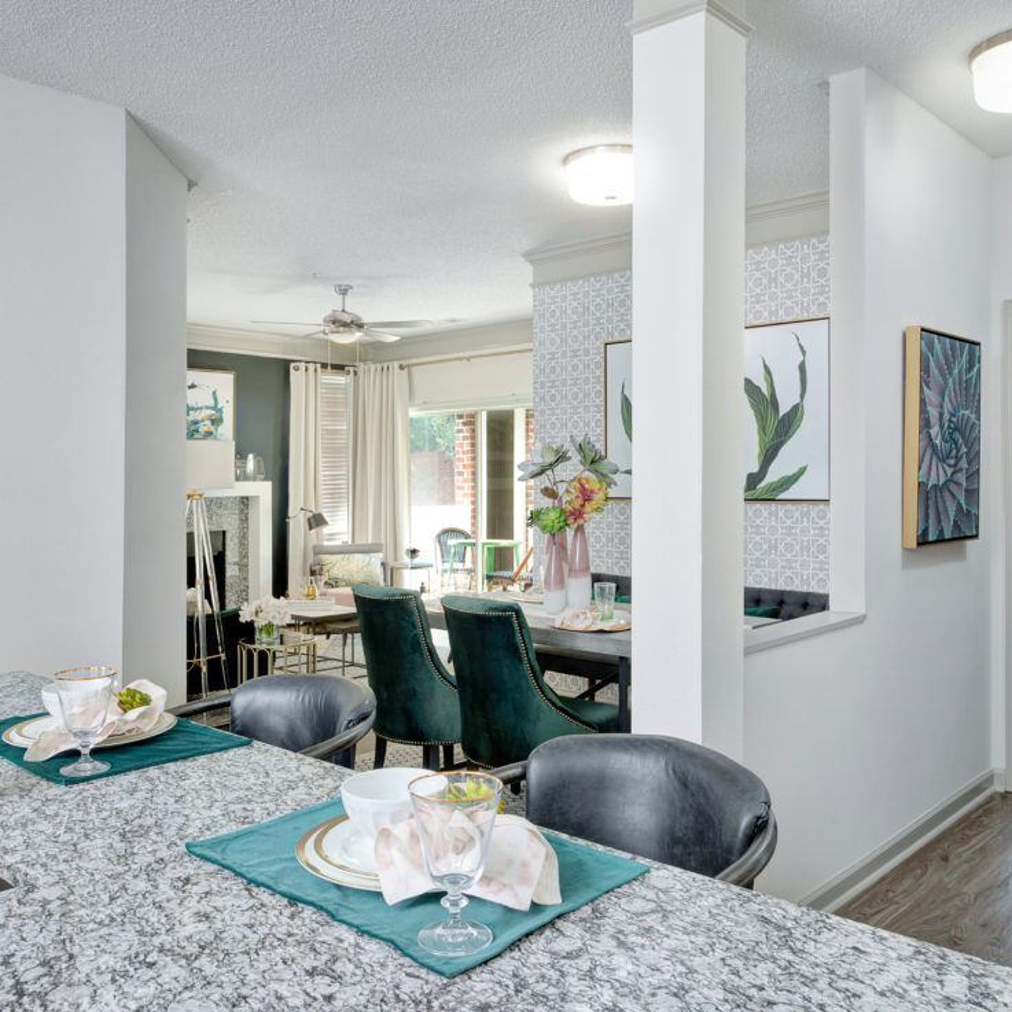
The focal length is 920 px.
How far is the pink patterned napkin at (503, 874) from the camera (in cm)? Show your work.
Edges: (374, 861), (557, 861)
True span ≈ 18.5 cm
Apparent span = 557 − 374 = 183 px
Distance from the camera = focal length × true span / apparent span = 920 × 18.5 / 183 = 93.0 cm
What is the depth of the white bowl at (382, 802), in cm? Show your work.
Edges: (345, 812), (434, 773)
True span ≈ 10.7 cm
Apparent span = √((434 − 345)² + (812 − 773)²) = 97 px
Distance from the camera = focal length × true span / apparent span = 920 × 10.7 / 97 = 101.5 cm
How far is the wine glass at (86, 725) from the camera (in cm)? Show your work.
Edges: (85, 667), (85, 777)
True span ≈ 15.5 cm
Apparent span = 777 − 667 = 110 px
Distance from the camera = focal length × true span / apparent span = 920 × 15.5 / 110 = 129.6 cm
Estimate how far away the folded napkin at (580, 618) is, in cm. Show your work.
Edges: (553, 621), (600, 621)
True span ≈ 16.0 cm
Apparent span = 600 − 553 = 47 px
Distance from the camera = focal length × true span / apparent span = 920 × 16.0 / 47 = 313.2 cm
